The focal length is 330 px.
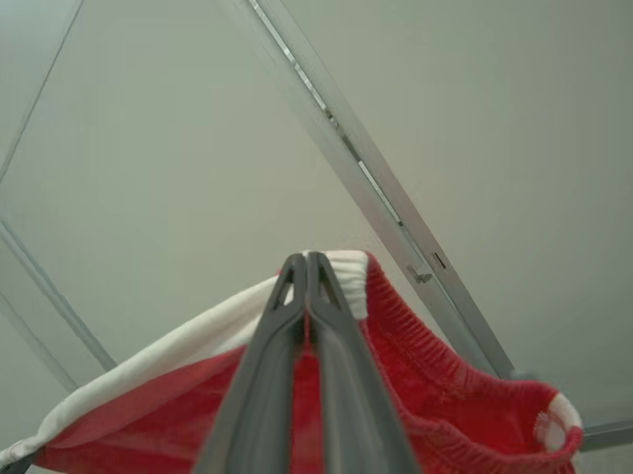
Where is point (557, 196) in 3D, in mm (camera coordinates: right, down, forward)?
(310, -52, 433)

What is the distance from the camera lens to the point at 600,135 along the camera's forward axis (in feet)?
1.30

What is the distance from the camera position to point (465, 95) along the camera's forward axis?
418 mm

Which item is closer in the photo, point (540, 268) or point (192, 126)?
point (540, 268)

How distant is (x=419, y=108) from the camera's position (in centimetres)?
43.7

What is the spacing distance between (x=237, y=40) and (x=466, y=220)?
16.72 inches

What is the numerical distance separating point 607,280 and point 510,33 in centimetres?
34.8

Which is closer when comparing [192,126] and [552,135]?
[552,135]

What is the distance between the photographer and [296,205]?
54.3 centimetres

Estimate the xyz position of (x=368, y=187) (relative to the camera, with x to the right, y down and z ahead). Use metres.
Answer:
(0.078, -0.074, 0.493)

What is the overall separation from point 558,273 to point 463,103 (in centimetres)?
27.0

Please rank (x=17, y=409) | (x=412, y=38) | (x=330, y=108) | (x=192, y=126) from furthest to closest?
(x=17, y=409), (x=192, y=126), (x=330, y=108), (x=412, y=38)

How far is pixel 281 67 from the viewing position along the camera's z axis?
46.3cm

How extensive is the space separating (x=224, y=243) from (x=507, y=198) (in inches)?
18.23

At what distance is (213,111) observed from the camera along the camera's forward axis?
51.8cm

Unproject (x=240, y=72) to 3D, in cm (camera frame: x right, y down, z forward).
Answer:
(-11.6, -25.1, 48.5)

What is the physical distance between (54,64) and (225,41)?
0.38 m

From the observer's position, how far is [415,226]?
0.50 m

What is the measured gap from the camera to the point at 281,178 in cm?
53.3

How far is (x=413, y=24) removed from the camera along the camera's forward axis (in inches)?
15.93

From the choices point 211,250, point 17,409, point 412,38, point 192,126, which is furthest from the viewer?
point 17,409

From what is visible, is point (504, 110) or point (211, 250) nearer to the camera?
point (504, 110)

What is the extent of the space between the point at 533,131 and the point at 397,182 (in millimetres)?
173
